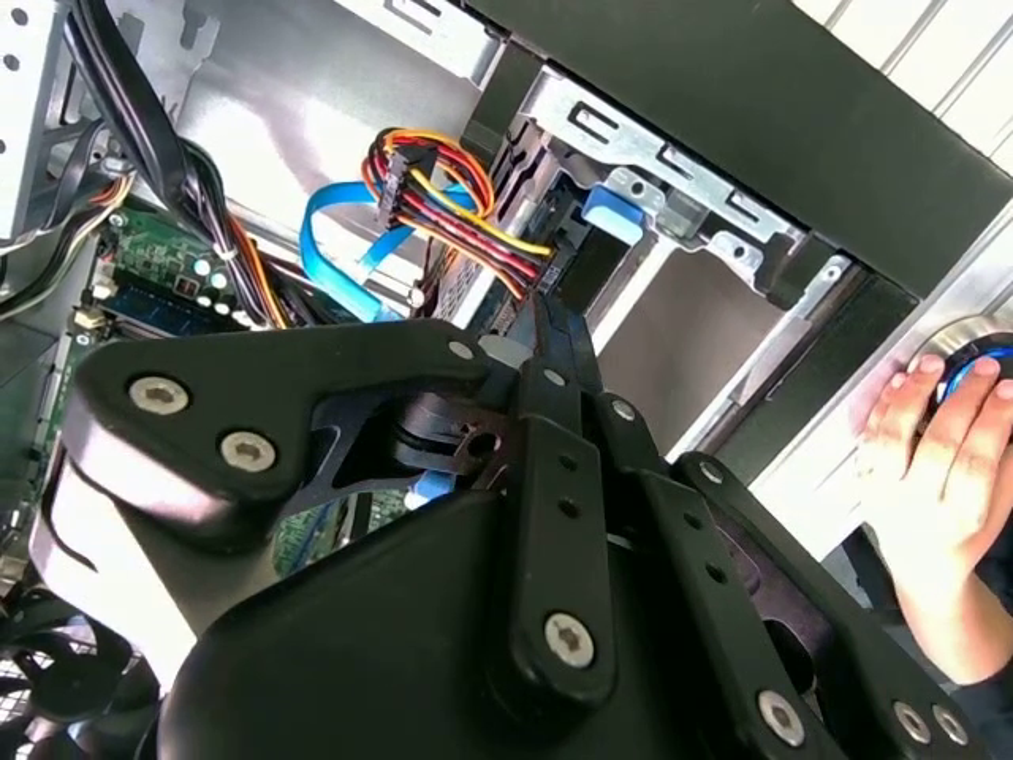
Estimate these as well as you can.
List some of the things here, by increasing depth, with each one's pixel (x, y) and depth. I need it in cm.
blue flat cable: [331, 279]; 15.7 cm
multicolored power cable: [424, 208]; 17.0 cm
black cable bundle: [181, 174]; 20.5 cm
black cable bundle: [72, 178]; 22.5 cm
black cable bundle: [62, 252]; 30.3 cm
green circuit board: [147, 246]; 30.6 cm
black fan: [89, 695]; 32.0 cm
green circuit board: [49, 426]; 35.6 cm
green circuit board: [303, 539]; 39.9 cm

